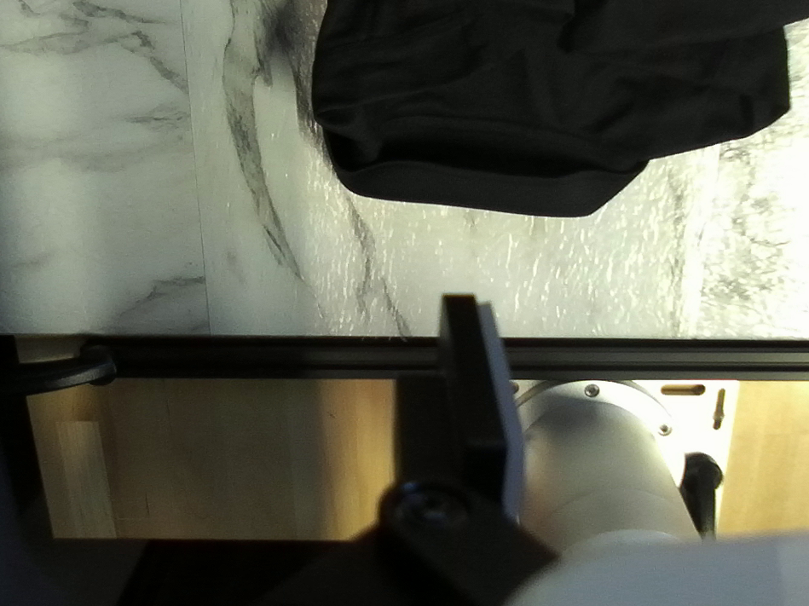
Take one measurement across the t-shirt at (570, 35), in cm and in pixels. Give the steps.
Real size ≈ 24.8 cm
Edge pixels: (319, 35), (782, 35)
Size in the image = 782 - 319 = 463 px
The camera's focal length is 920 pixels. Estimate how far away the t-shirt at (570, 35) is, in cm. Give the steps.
Depth = focal length × real size / size in the image = 920 × 24.8 / 463 = 49.3 cm
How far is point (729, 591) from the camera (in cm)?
7.2
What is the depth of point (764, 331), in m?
0.57
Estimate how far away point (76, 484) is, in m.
0.66
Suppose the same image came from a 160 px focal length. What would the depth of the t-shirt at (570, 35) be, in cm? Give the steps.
Depth = focal length × real size / size in the image = 160 × 24.8 / 463 = 8.6 cm
